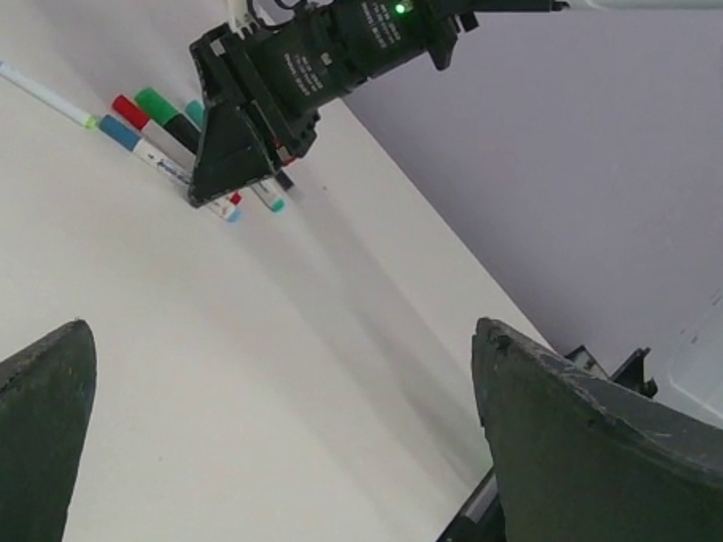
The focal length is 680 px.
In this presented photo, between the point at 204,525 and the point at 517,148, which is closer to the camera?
the point at 204,525

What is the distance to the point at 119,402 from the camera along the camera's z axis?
34.8 cm

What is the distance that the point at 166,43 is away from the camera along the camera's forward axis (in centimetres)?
62.1

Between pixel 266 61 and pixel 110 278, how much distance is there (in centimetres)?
16.8

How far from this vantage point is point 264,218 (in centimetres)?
54.7

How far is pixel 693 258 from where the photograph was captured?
2.413 feet

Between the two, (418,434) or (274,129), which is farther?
(418,434)

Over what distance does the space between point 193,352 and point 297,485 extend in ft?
0.327

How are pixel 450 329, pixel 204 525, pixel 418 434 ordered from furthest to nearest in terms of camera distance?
pixel 450 329 → pixel 418 434 → pixel 204 525

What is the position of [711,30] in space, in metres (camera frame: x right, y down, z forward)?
(0.334, -0.231, 0.685)

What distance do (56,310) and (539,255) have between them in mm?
579

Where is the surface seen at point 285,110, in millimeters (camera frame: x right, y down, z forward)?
(-51, -105, 442)

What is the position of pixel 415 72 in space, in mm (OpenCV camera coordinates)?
(62, -237, 819)

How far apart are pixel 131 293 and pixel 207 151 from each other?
0.123m

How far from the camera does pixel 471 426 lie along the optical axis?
1.823ft

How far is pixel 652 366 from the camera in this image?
457 mm

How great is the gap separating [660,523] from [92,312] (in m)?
0.348

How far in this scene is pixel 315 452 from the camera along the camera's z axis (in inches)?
16.62

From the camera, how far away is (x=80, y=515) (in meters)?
0.298

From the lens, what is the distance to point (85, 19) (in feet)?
1.818

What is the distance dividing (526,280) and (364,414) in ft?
1.302

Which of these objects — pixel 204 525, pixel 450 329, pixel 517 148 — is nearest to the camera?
pixel 204 525

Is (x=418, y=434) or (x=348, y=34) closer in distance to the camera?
(x=348, y=34)
